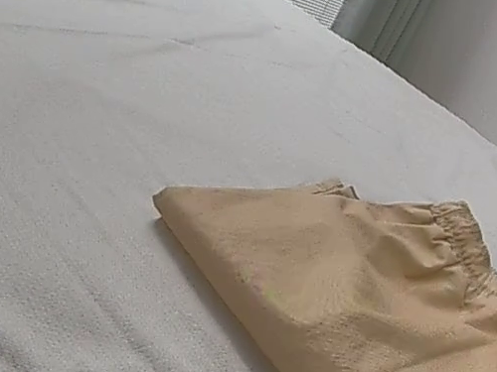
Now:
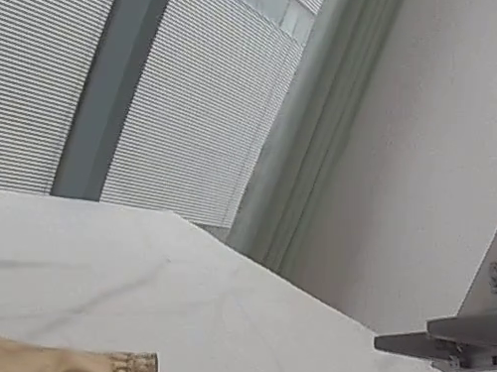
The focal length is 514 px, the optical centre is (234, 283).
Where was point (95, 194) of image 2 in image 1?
out of view
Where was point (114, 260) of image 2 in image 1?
[220, 14]
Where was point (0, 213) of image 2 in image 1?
out of view
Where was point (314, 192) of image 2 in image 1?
out of view
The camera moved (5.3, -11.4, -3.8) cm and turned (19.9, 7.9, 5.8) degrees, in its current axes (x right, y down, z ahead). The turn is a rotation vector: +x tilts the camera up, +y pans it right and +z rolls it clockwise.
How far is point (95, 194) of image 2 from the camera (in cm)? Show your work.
Same point in image 1: out of view, so can't triangulate
Estimated depth ≈ 152.2 cm
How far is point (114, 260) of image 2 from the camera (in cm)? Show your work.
Same point in image 1: (220, 14)
Lens distortion: too large to triangulate
Estimated depth ≈ 103.5 cm
